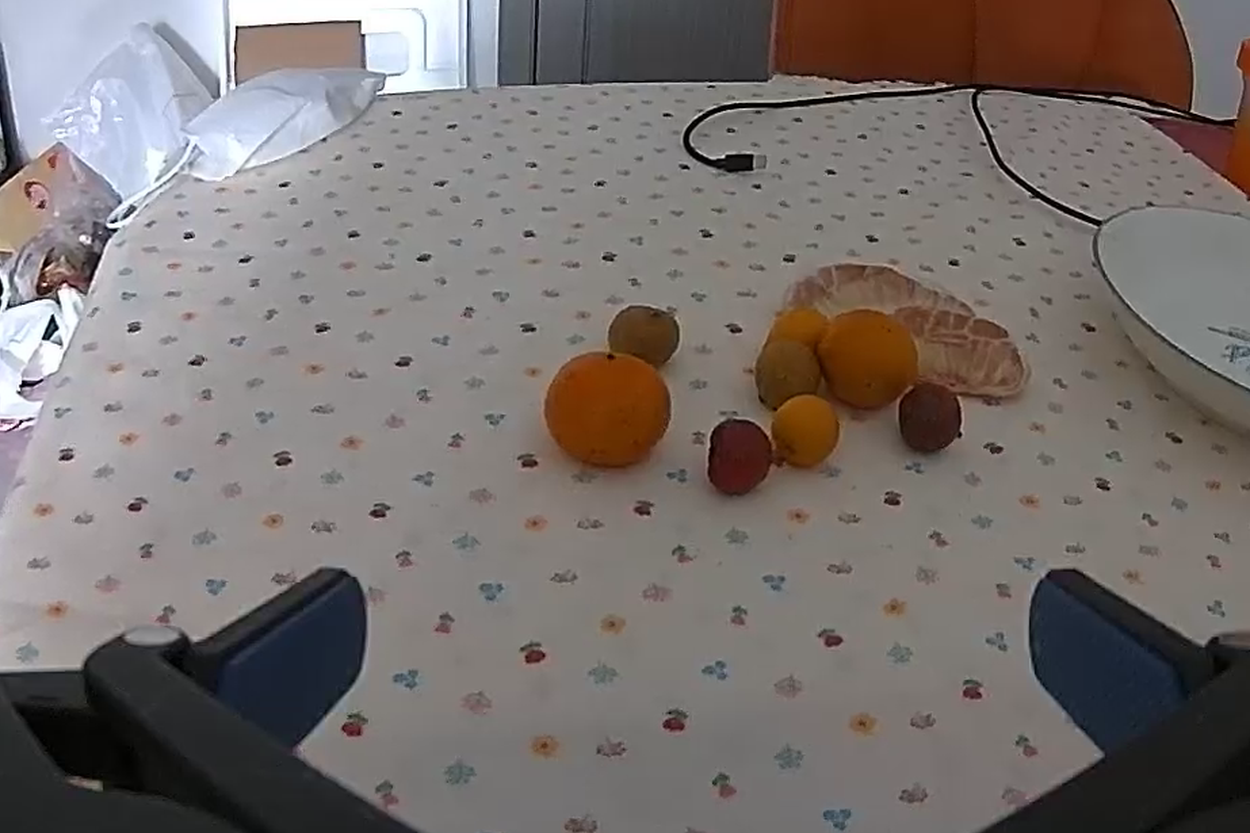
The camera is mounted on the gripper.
1. what depth is the white plastic bag at (140,96) at
A: 168 inches
B: 118 inches
C: 82 inches
D: 58 inches
D
2. what depth is the small orange fruit at (606,408) at
A: 21 inches
B: 32 inches
C: 13 inches
D: 49 inches
C
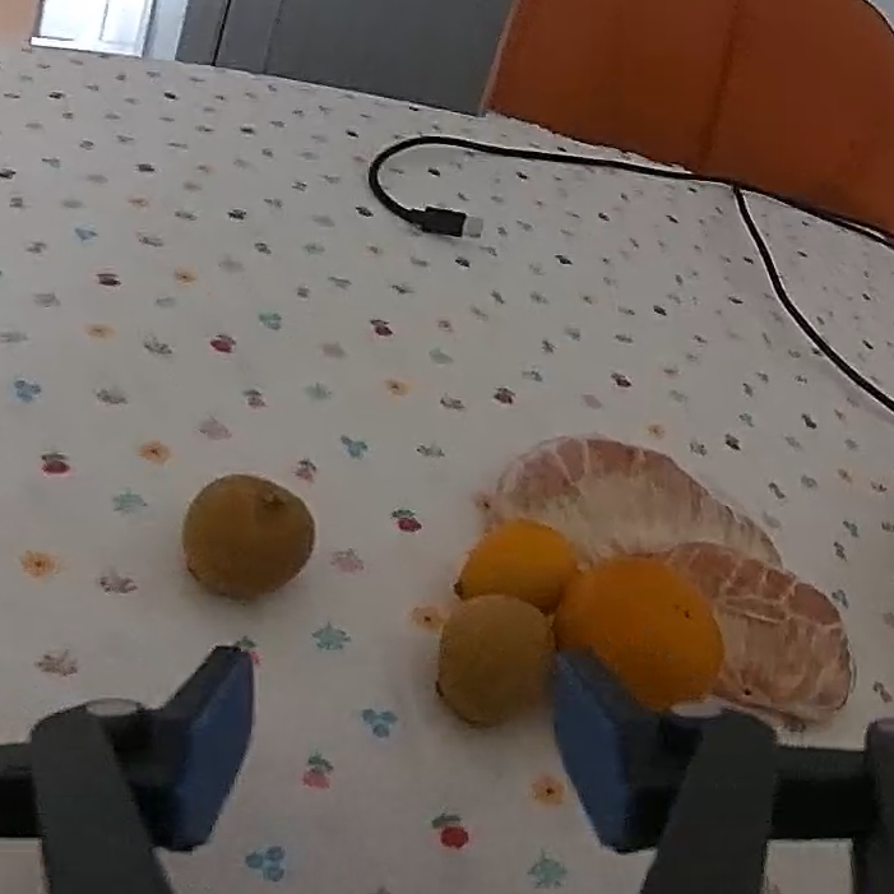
3. what depth is the small brown-green fruit at (245,537) at
A: 13 inches
B: 5 inches
C: 8 inches
D: 3 inches
C
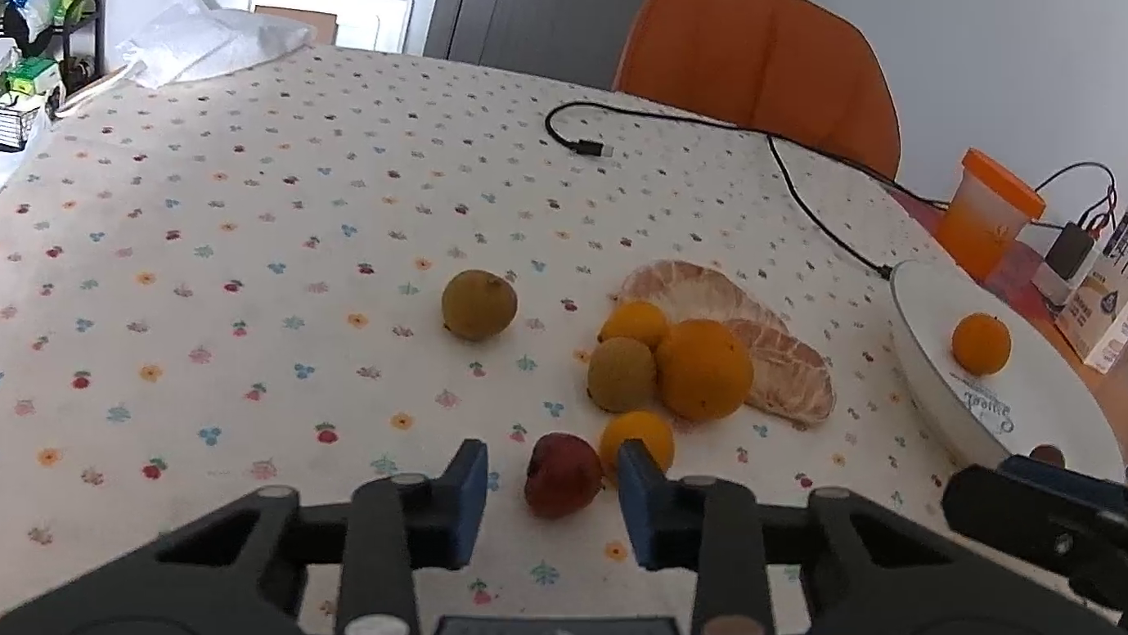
4. what depth is the brown kiwi at (479,303) at
A: 13 inches
B: 6 inches
C: 4 inches
D: 9 inches
D
